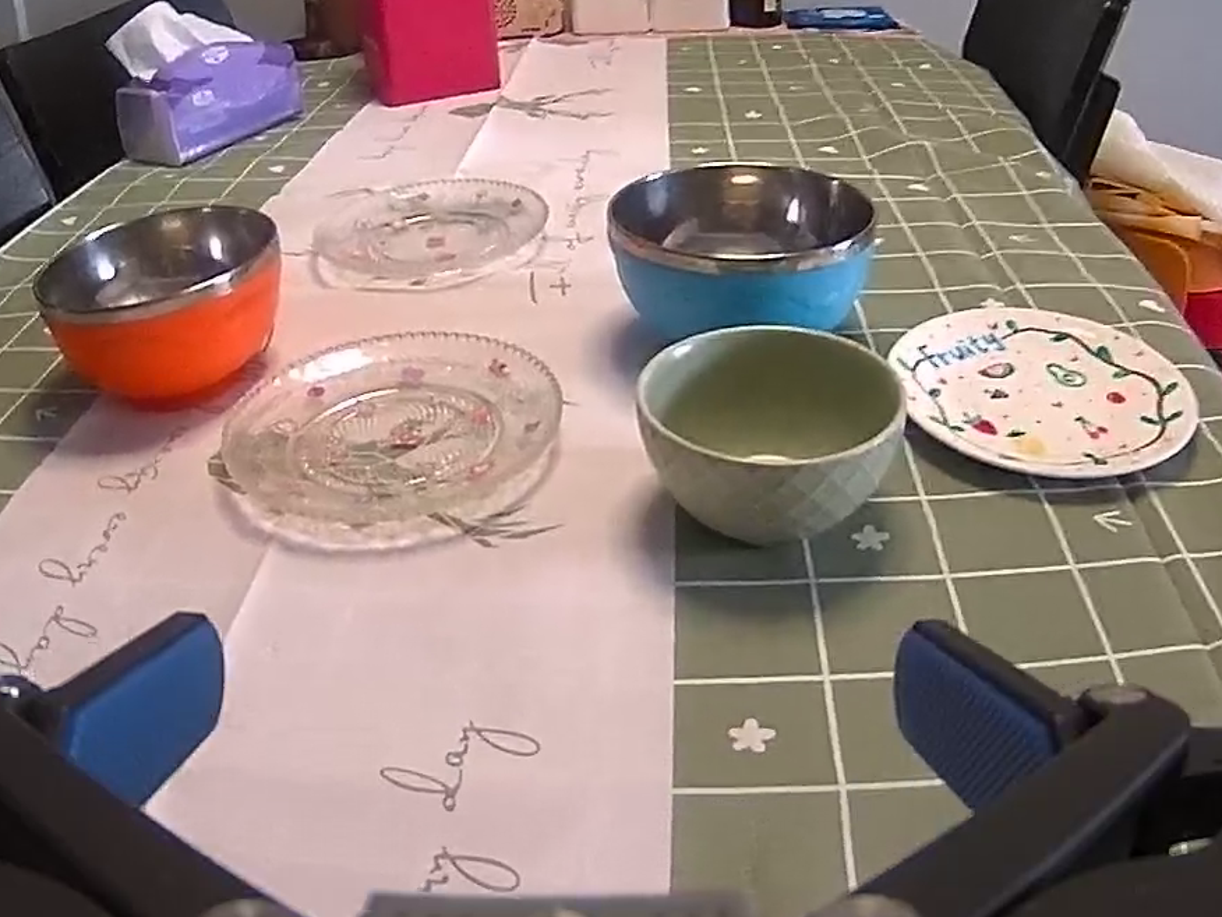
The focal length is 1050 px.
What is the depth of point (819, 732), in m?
0.303
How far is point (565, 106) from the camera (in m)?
0.921
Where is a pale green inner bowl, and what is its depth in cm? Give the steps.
Location: (753, 397)
Opposite edges: (640, 394), (901, 394)
Apparent span = 901 - 640 = 261 px
Actual span ≈ 9.9 cm
Depth = focal length * actual span / apparent span = 1050 * 9.9 / 261 = 39.8 cm
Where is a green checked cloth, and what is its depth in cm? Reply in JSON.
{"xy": [1194, 579], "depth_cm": 33.5}
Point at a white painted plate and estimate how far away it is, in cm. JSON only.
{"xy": [1024, 390], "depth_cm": 45.1}
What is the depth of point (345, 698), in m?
0.329
